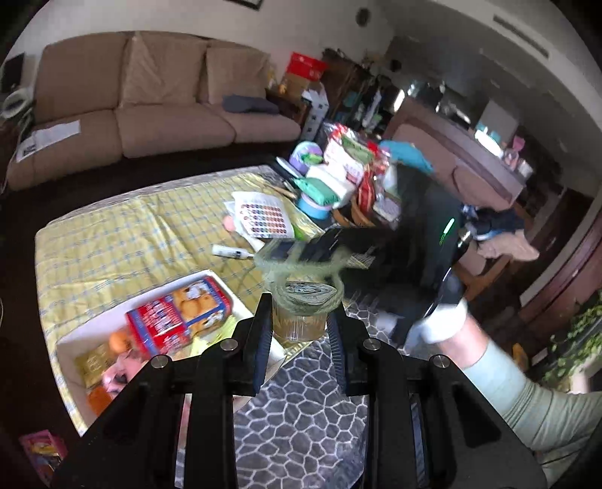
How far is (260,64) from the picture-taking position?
139.3 cm

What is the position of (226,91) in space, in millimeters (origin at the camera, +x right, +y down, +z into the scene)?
(-513, -1059, 1322)

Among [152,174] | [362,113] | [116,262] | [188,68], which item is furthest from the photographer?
[362,113]

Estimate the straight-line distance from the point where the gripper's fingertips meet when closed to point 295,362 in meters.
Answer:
0.300

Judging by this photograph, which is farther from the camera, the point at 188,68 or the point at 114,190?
the point at 188,68

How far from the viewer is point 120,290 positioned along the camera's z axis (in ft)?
1.052

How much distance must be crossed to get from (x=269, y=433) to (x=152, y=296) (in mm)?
272

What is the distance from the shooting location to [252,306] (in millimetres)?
424

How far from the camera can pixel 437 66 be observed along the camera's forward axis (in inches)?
96.30

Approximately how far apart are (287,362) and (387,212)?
1.759 feet

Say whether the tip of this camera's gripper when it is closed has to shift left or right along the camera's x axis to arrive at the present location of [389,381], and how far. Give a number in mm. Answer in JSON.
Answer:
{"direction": "right", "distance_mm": 28}

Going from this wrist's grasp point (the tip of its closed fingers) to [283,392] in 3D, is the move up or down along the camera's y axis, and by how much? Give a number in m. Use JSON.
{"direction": "down", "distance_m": 0.209}

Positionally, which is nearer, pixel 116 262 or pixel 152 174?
pixel 116 262

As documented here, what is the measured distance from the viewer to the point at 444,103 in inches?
61.43

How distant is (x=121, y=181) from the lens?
2.585 feet

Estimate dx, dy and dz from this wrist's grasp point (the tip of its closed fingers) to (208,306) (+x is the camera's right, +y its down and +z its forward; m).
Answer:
(-0.132, 0.057, 0.181)

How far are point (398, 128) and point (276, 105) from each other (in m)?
1.017

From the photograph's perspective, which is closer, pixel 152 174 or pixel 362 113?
pixel 152 174

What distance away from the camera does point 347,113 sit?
8.459 ft

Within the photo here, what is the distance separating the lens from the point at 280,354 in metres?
0.308

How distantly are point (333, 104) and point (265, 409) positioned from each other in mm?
2634

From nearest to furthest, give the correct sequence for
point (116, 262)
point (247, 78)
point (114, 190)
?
point (116, 262) → point (114, 190) → point (247, 78)

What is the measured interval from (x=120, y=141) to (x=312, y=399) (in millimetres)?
1119

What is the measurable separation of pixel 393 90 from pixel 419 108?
5.055 ft

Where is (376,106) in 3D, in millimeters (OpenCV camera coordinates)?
(1065, -1897, 2699)

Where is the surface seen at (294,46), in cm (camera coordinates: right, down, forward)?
(-4.8, -197.0, 170.5)

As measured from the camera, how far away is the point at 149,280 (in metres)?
0.365
